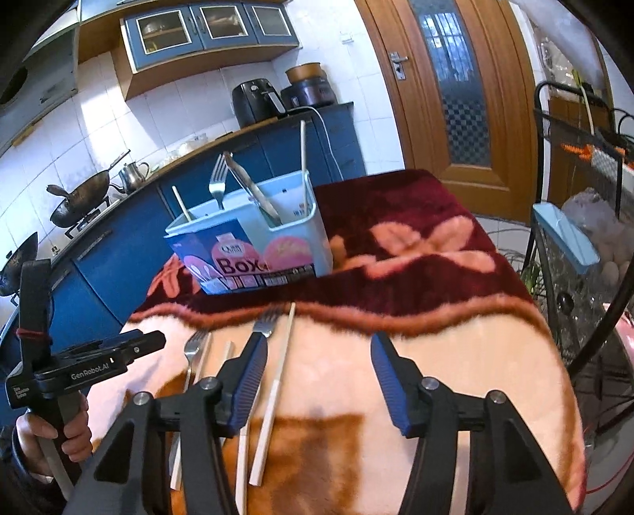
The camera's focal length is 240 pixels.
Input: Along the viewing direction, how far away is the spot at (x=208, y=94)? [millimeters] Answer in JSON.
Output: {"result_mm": 1048}
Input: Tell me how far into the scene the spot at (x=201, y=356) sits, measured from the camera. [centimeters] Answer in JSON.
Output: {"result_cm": 23.0}
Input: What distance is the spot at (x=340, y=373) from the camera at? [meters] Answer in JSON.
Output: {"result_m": 0.177}
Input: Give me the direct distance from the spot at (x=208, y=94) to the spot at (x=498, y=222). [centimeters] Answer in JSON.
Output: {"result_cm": 190.6}
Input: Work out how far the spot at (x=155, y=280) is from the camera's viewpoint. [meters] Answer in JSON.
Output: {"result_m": 0.434}
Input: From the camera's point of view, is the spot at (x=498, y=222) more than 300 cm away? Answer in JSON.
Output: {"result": false}
